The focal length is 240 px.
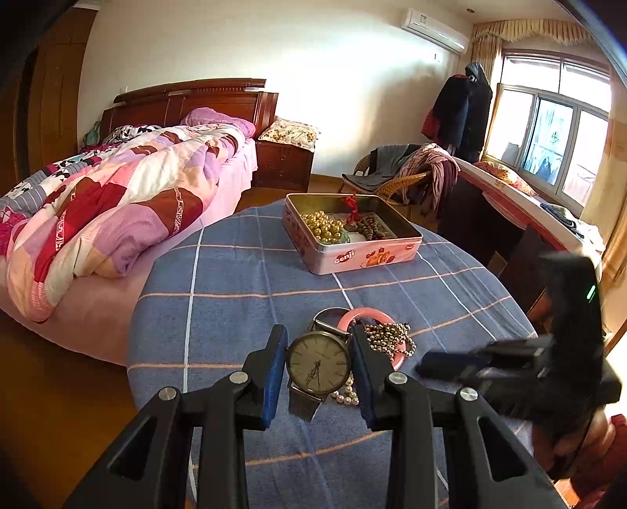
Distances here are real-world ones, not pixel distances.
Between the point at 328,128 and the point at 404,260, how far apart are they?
2314mm

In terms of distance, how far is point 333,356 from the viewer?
0.101 meters

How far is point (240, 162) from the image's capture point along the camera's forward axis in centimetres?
139.7

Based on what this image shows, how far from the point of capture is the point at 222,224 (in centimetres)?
35.8

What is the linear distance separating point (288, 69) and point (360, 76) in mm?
734

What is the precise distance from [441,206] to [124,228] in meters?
1.402

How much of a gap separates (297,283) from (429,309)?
0.182 m

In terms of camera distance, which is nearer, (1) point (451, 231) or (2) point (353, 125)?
(1) point (451, 231)

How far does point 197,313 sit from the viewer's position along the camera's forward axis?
0.224m

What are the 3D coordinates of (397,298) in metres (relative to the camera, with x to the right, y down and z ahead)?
(0.110, 0.038, 0.310)

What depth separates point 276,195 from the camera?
207.1 cm

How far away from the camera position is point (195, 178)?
683 mm

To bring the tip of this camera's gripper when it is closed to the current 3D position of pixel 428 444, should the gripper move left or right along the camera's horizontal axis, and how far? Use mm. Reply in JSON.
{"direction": "right", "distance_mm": 28}

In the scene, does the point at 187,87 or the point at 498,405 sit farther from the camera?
the point at 187,87

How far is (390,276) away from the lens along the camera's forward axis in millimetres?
345

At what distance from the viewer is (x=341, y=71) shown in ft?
5.930

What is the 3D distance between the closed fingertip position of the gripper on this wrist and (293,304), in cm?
14.2

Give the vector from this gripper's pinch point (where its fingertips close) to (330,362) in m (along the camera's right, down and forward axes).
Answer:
(0.006, 0.006, -0.030)

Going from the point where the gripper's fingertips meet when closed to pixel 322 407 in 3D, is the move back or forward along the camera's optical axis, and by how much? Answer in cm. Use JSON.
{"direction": "forward", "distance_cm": 4.8}

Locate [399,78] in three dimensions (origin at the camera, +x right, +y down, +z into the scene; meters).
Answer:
(0.891, -2.054, 1.855)

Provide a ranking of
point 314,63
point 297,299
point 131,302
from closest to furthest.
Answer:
point 297,299, point 131,302, point 314,63

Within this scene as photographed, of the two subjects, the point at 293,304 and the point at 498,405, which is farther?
the point at 293,304

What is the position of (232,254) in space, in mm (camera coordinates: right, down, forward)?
(-112, -21, 310)

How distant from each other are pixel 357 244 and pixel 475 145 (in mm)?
2257

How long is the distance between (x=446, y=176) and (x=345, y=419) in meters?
1.312

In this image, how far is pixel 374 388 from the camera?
0.072 metres

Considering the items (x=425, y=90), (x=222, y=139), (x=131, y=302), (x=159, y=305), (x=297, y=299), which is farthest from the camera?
(x=425, y=90)
